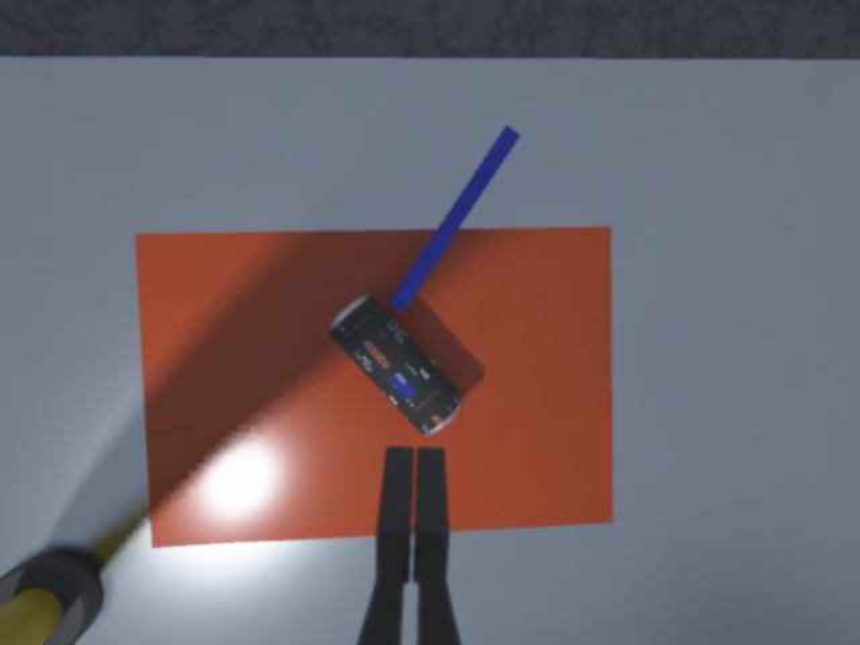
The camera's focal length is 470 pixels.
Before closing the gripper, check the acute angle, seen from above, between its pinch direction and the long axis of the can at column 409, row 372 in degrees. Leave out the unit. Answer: 46
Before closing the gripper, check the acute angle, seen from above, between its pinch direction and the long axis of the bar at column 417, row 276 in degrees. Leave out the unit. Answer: 58
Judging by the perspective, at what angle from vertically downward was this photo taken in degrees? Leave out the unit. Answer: 4
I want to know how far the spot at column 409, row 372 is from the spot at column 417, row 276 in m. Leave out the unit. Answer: 0.093
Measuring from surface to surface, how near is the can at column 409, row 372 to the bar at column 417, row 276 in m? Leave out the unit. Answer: 0.008
